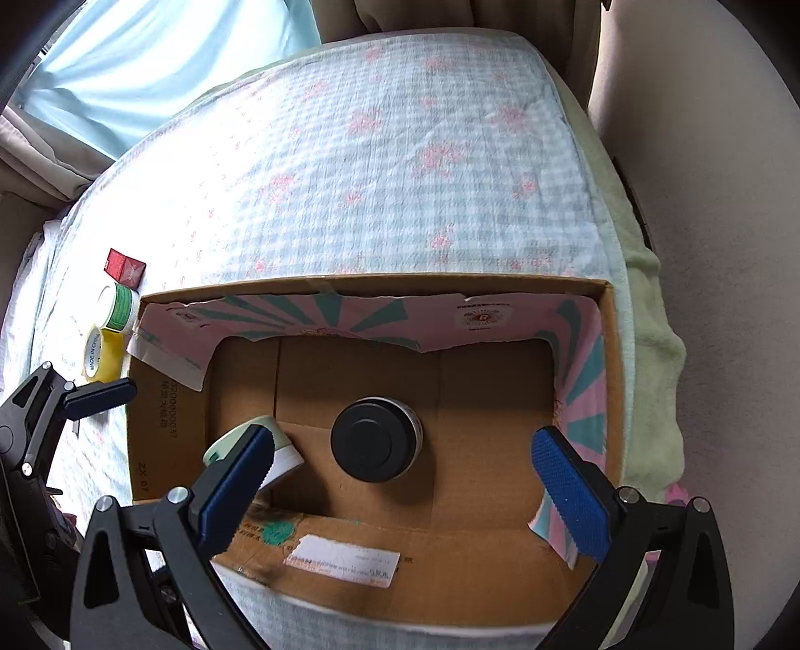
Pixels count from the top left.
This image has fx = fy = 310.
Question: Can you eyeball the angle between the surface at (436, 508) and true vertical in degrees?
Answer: about 86 degrees

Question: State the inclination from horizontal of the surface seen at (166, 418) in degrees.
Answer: about 82 degrees

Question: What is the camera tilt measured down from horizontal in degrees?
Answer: about 73 degrees

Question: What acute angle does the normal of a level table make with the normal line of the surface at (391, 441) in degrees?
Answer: about 4 degrees

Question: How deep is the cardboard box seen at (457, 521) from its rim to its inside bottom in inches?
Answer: about 4 in

